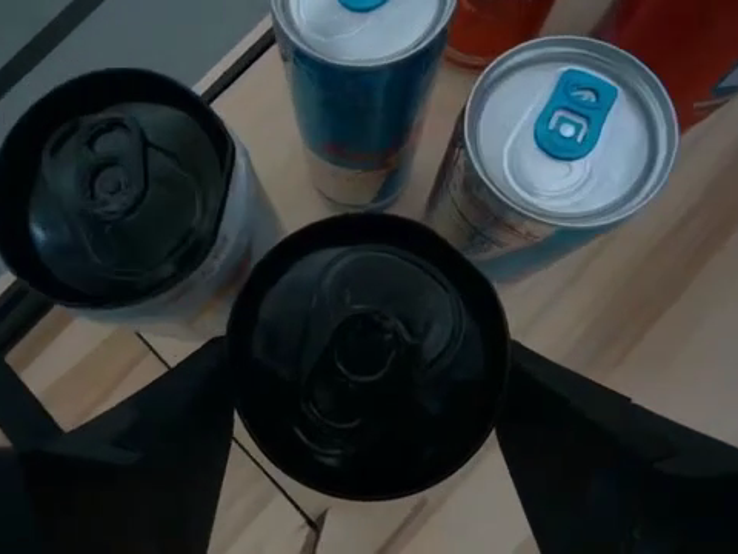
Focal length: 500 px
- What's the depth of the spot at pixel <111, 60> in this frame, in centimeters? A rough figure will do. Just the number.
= 120
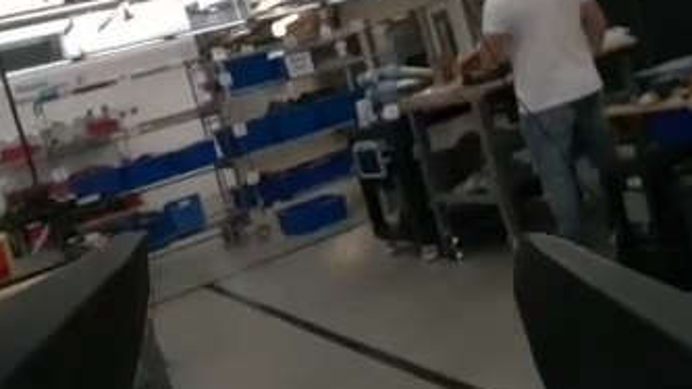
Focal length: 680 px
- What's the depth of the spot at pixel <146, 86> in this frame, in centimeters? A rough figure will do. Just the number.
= 476
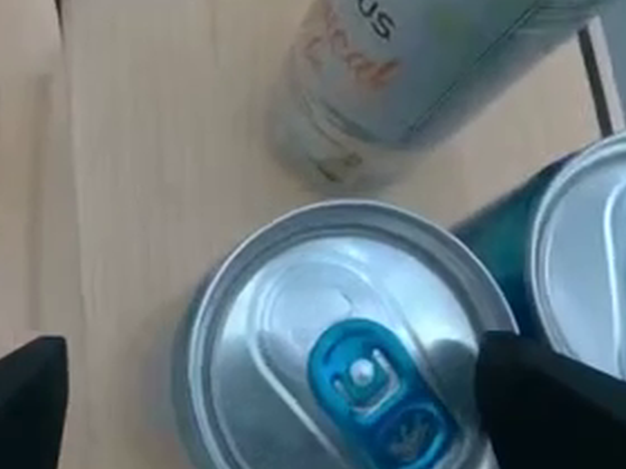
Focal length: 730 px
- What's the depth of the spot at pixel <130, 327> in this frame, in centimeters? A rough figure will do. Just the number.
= 23
